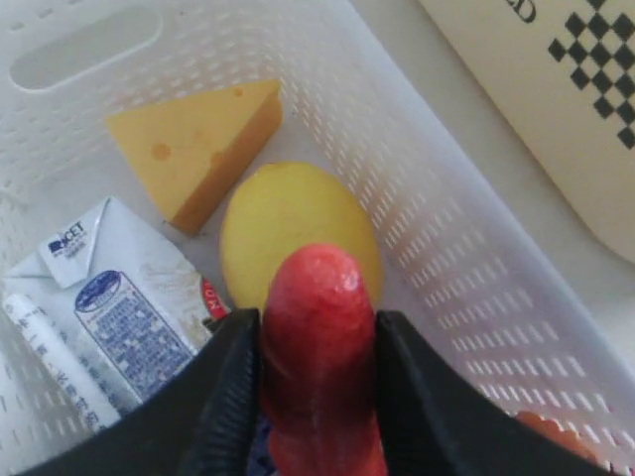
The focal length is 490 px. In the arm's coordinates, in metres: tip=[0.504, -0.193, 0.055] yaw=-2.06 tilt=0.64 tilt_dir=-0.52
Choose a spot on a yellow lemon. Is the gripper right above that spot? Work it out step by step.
Yellow lemon: at (298, 233)
Spot straight below the gripper: (322, 346)
Error right in the picture ≈ -0.007 m
Error up in the picture ≈ 0.035 m
Picture right, in the arm's axes = (cos(yaw), sin(yaw)) = (cos(-2.06), sin(-2.06)) = (-0.470, -0.883)
Picture up, in the arm's axes = (-sin(yaw), cos(yaw)) = (0.883, -0.470)
Move = error right · picture right + error up · picture up = -0.007 · (-0.470, -0.883) + 0.035 · (0.883, -0.470) = (0.034, -0.010) m
Target = tip + move = (0.504, -0.193) + (0.034, -0.010) = (0.538, -0.203) m
Distance to move = √(0.034² + (-0.010)²) = 0.035 m
Lined up (within 0.02 m)? 0.035 ≥ 0.02, so no
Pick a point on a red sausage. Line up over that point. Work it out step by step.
Red sausage: at (319, 346)
Spot straight below the gripper: (322, 346)
Error right in the picture ≈ -0.002 m
Error up in the picture ≈ -0.001 m
Picture right, in the arm's axes = (cos(yaw), sin(yaw)) = (cos(-2.06), sin(-2.06)) = (-0.470, -0.883)
Picture up, in the arm's axes = (-sin(yaw), cos(yaw)) = (0.883, -0.470)
Move = error right · picture right + error up · picture up = -0.002 · (-0.470, -0.883) + (-0.001) · (0.883, -0.470) = (0.000, 0.002) m
Target = tip + move = (0.504, -0.193) + (0.000, 0.002) = (0.504, -0.191) m
Distance to move = √(0.000² + 0.002²) = 0.002 m
Lined up already (within 0.02 m)? 0.002 < 0.02, so yes
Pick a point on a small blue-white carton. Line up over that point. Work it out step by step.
Small blue-white carton: at (109, 306)
Spot straight below the gripper: (322, 346)
Error right in the picture ≈ -0.064 m
Error up in the picture ≈ 0.011 m
Picture right, in the arm's axes = (cos(yaw), sin(yaw)) = (cos(-2.06), sin(-2.06)) = (-0.470, -0.883)
Picture up, in the arm's axes = (-sin(yaw), cos(yaw)) = (0.883, -0.470)
Move = error right · picture right + error up · picture up = -0.064 · (-0.470, -0.883) + 0.011 · (0.883, -0.470) = (0.040, 0.051) m
Target = tip + move = (0.504, -0.193) + (0.040, 0.051) = (0.544, -0.142) m
Distance to move = √(0.040² + 0.051²) = 0.065 m
Lined up already (within 0.02 m)? 0.065 ≥ 0.02, so no
